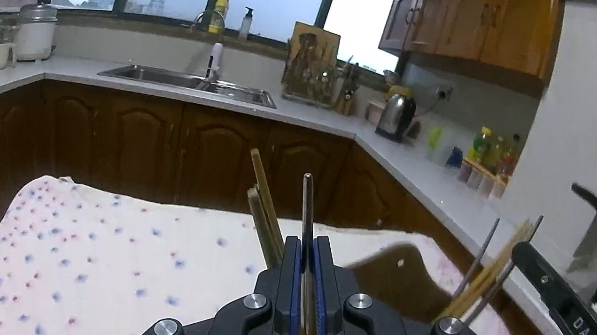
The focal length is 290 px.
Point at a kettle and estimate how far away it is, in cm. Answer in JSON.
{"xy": [395, 120], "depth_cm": 127.5}
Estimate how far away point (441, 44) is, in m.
1.134
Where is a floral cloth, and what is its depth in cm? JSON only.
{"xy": [79, 268], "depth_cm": 22.9}
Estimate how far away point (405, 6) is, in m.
1.465
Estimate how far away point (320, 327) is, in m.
0.070
